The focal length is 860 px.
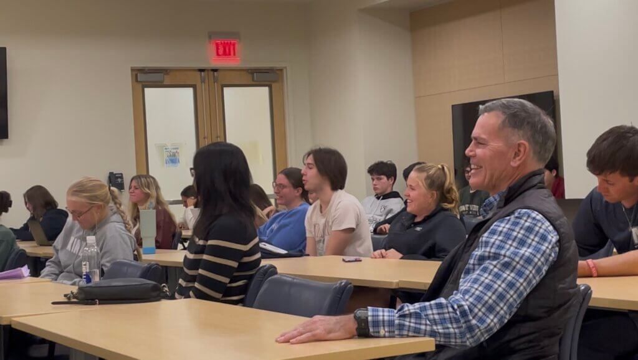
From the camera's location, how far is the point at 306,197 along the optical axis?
6.05 metres

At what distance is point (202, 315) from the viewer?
8.86 ft

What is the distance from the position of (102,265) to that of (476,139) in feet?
9.15

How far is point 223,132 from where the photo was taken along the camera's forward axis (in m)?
10.2

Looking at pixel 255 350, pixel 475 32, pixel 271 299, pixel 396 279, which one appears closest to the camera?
pixel 255 350

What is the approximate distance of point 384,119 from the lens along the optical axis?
9742 millimetres

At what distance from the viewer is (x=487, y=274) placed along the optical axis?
2.11m

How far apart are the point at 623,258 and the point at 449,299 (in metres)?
1.43

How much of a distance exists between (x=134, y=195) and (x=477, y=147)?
17.9 ft

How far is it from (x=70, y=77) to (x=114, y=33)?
2.33 ft

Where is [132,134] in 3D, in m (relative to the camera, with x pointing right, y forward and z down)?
(-2.11, 9.71, -0.51)

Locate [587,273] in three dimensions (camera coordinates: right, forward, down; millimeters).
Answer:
(1023, 3273, 358)

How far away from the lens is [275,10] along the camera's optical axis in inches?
412

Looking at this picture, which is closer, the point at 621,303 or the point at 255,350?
the point at 255,350

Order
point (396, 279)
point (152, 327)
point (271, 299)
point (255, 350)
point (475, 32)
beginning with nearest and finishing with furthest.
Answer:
point (255, 350) < point (152, 327) < point (271, 299) < point (396, 279) < point (475, 32)

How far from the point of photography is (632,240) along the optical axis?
3.42m

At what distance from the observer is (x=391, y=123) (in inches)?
385

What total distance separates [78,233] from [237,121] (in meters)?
5.62

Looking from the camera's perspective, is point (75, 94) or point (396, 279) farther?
point (75, 94)

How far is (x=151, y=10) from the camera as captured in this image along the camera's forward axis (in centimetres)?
981

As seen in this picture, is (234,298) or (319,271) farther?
(319,271)

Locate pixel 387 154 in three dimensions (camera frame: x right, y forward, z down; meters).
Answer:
(0.77, 9.75, -0.29)

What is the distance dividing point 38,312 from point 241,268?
794mm
